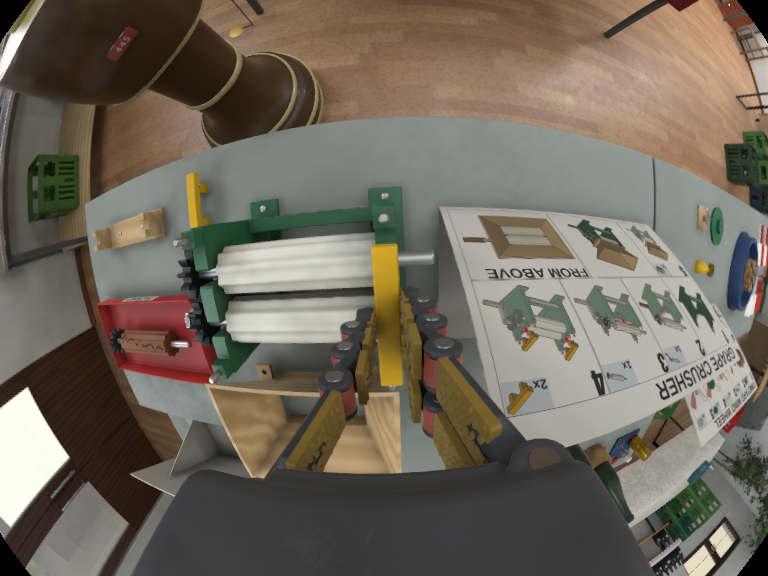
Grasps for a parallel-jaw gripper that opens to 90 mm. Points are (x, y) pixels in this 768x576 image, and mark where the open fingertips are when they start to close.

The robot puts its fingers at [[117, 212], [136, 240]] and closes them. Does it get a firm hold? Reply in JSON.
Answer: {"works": false, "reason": "finger_hits_object"}

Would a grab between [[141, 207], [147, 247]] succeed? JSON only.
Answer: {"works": true}

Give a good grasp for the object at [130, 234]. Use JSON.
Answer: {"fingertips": [[131, 211], [136, 249]]}

